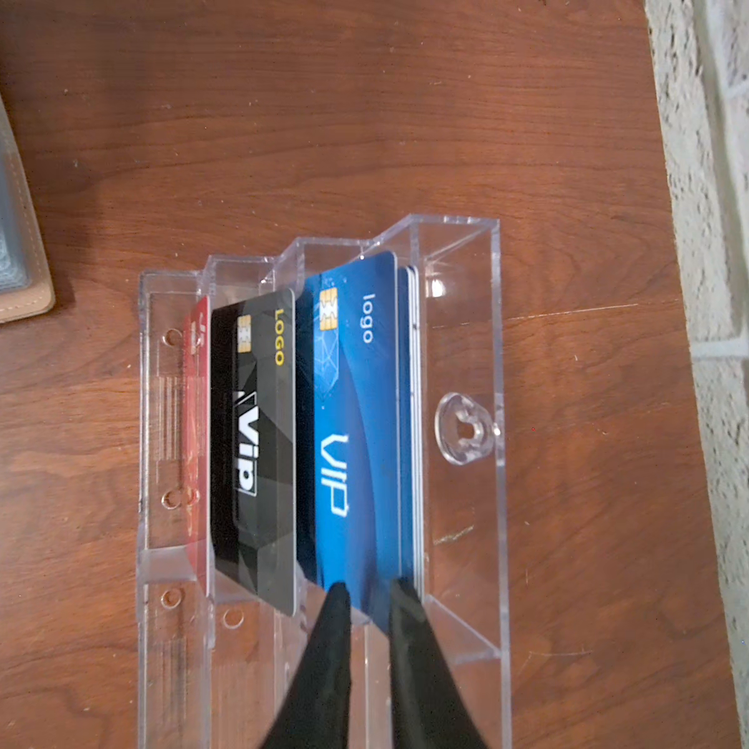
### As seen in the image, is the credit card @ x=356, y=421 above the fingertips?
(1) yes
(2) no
1

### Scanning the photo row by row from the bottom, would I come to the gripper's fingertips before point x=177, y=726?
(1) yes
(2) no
2

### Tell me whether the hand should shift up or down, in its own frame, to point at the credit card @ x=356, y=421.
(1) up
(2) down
1

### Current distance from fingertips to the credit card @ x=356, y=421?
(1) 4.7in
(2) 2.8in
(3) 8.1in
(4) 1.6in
4

